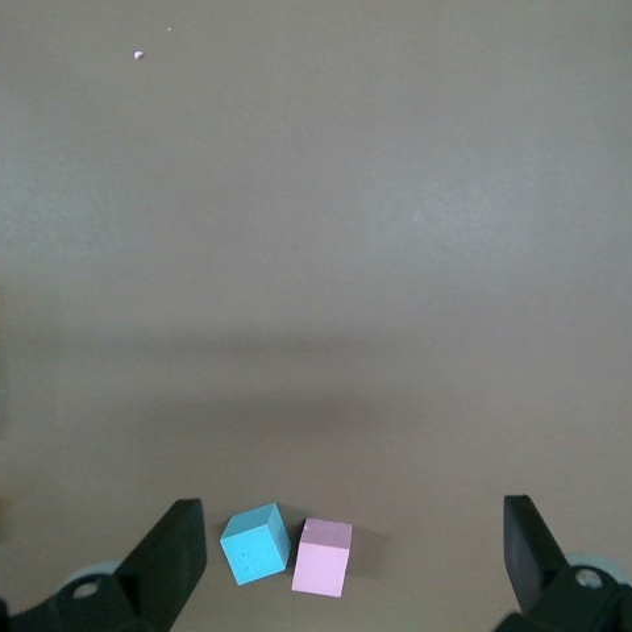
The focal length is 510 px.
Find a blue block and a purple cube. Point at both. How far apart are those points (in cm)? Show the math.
Blue block: pixel (256, 539), depth ≈ 58.7 cm
Purple cube: pixel (325, 540), depth ≈ 60.3 cm
Gap in the image plane ≈ 7.9 cm
Depth gap = 60.3 - 58.7 = 1.6 cm
Total distance = sqrt(gap in the image plane^2 + depth gap^2) = sqrt(7.9^2 + 1.6^2) = 8.1 cm
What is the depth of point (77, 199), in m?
0.598
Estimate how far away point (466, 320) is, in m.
0.621
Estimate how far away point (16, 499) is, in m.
0.638
